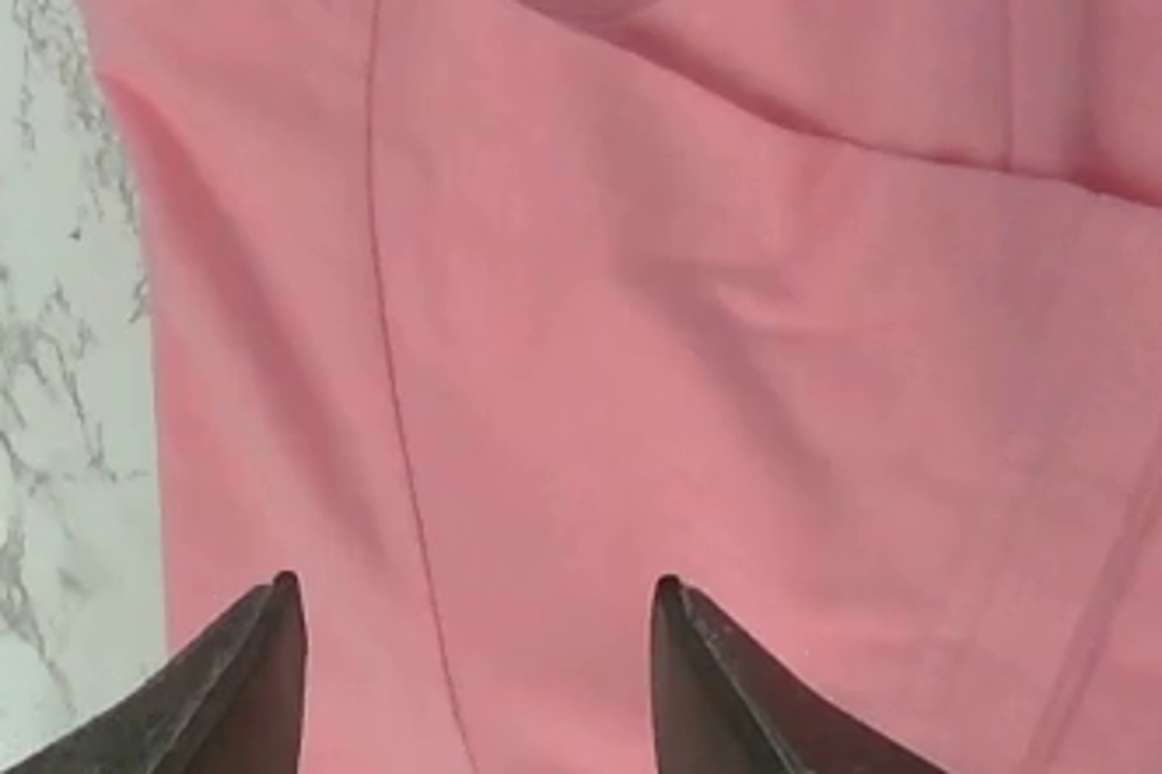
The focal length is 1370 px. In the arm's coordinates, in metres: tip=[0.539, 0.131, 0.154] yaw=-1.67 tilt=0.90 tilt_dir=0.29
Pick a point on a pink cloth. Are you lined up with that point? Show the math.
Pink cloth: pixel (694, 183)
Where the gripper would land if lowered straight down: (776, 504)
Error right in the image ~ -0.016 m
Error up in the image ~ 0.064 m
Image right, in the arm's axes = (cos(yaw), sin(yaw)) = (cos(-1.67), sin(-1.67)) = (-0.099, -0.995)
Image up, in the arm's axes = (-sin(yaw), cos(yaw)) = (0.995, -0.099)
Move = error right * image right + error up * image up = -0.016 * (-0.099, -0.995) + 0.064 * (0.995, -0.099) = (0.065, 0.010) m
New position = tip + move = (0.539, 0.131) + (0.065, 0.010) = (0.604, 0.141) m
Length of the move = sqrt(0.065**2 + 0.010**2) = 0.066 m
Lined up (within 0.02 m)? 0.066 >= 0.02, so no
